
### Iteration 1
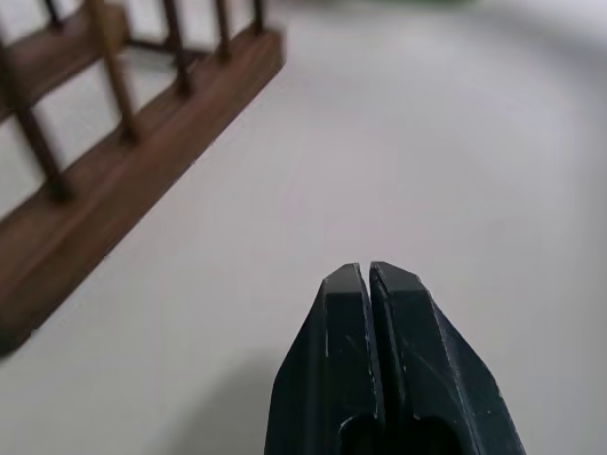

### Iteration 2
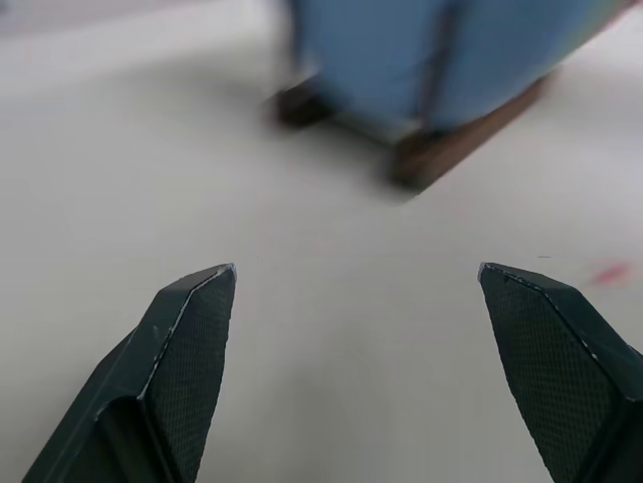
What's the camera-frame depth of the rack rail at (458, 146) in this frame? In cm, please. 24.2
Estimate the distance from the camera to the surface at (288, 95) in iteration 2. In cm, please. 25.9
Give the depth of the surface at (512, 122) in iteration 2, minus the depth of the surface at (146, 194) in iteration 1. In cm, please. 11.1
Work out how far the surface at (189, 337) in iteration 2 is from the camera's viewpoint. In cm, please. 7.2
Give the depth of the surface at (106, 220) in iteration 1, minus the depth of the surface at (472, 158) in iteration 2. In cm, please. -9.3
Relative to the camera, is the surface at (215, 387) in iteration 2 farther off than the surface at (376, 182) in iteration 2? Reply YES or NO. NO.
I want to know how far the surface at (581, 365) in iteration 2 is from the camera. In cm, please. 6.4
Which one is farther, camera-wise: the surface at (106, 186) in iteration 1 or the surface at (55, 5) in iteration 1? surface at (55, 5) in iteration 1
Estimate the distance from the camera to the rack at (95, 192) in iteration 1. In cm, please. 15.9
